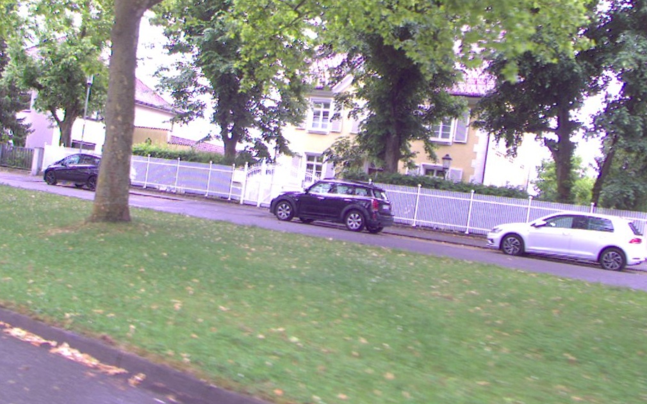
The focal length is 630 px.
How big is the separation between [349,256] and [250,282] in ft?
11.3

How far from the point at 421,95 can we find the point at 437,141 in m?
4.92

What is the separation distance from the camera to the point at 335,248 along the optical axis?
12.6 m

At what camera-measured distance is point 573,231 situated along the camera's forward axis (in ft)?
56.8

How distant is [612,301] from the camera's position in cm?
942

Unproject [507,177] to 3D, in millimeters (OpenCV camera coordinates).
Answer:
(10940, -1449, 37641)

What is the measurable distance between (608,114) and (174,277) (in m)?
19.9

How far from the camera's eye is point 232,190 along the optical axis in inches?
1144

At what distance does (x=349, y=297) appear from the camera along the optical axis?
7948 mm

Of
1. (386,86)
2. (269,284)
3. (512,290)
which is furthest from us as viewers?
(386,86)

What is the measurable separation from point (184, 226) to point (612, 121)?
15046 millimetres

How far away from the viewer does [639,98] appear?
21.8 metres

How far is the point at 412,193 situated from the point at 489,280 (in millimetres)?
15137

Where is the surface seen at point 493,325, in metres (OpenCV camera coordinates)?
(1.91, 1.33, 7.06)

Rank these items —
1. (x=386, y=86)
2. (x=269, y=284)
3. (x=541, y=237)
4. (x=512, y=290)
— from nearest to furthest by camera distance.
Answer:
(x=269, y=284) < (x=512, y=290) < (x=541, y=237) < (x=386, y=86)

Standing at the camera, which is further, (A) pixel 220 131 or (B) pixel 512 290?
(A) pixel 220 131

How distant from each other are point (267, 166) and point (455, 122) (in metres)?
11.3

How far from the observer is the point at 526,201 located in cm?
2291

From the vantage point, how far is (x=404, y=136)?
2702cm

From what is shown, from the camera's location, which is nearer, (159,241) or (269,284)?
(269,284)

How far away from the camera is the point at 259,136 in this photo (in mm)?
33263

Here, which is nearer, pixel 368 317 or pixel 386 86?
pixel 368 317

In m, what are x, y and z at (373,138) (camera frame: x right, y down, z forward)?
(2.29, -2.82, 29.22)
